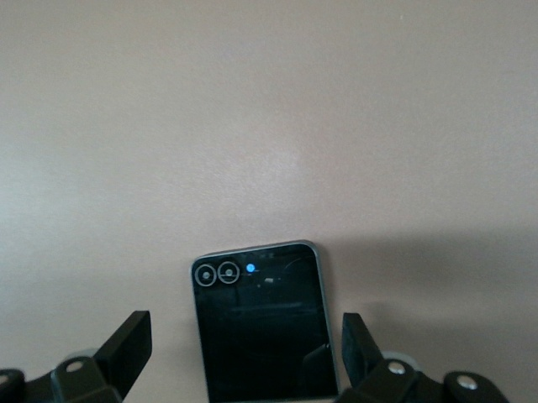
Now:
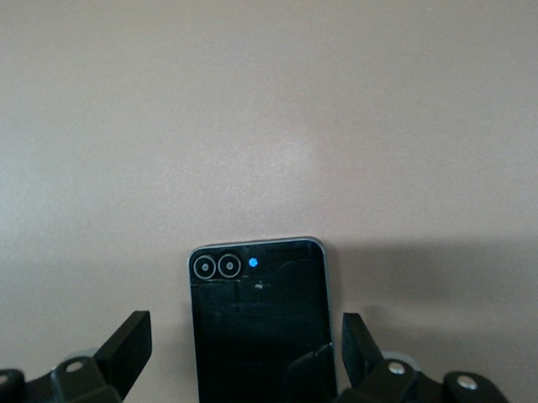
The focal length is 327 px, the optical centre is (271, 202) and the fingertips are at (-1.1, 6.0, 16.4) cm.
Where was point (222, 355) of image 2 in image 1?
[227, 357]
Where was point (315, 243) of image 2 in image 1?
[307, 246]
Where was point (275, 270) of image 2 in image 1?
[272, 274]
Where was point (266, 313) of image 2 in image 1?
[266, 314]
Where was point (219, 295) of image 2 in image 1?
[221, 300]
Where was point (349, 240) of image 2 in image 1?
[340, 241]
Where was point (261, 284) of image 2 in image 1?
[260, 287]
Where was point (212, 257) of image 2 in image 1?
[212, 265]
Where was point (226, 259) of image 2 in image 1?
[225, 267]
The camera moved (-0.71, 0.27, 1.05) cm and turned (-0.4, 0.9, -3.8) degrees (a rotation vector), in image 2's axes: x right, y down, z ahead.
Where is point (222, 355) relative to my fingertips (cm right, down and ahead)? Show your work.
In image 1: (227, 357)
Lens distortion: small
Without the rotation = (227, 357) rotated by (0.4, -0.9, 3.8) degrees = (212, 351)
Shift in x = 212 - 222 = -10 px
Pixels from centre = 212 - 271 = -59 px
Depth = (focal length · move right - pixels from centre · move ahead) / shift = (327 · (-0.71) - (-59) · 1.05) / (-10) = (-232.17 - (-61.95)) / (-10) = -170.22 / (-10) = 17.0 cm
Right of the camera = (x - centre x) · depth / focal length = (222 - 271) · 17.0 / 327 = -2.5 cm
Down from the camera = (y - centre y) · depth / focal length = (355 - 202) · 17.0 / 327 = 8.0 cm
From the fingertips = (right, down, depth) - fingertips = (-2.5, 8.0, 17.0) - (-1.1, 6.0, 16.4) = (-1.4, 2.0, 0.6) cm
If I closed now, would that point be between the fingertips? no
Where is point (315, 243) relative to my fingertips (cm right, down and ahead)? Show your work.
In image 1: (307, 246)
Lens distortion: small
Without the rotation = (307, 246) rotated by (0.4, -0.9, 3.8) degrees = (299, 246)
Shift in x = 299 - 315 = -16 px
Pixels from centre = 299 - 271 = 28 px
Depth = (focal length · move right - pixels from centre · move ahead) / shift = (327 · (-0.71) - 28 · 1.05) / (-16) = (-232.17 - 29.4) / (-16) = -261.57 / (-16) = 16.3 cm
Right of the camera = (x - centre x) · depth / focal length = (315 - 271) · 16.3 / 327 = 2.2 cm
Down from the camera = (y - centre y) · depth / focal length = (243 - 202) · 16.3 / 327 = 2.0 cm
From the fingertips = (right, down, depth) - fingertips = (2.2, 2.0, 16.3) - (-1.1, 6.0, 16.4) = (3.3, -4.0, -0.1) cm
If I closed now, would that point be between the fingertips? no
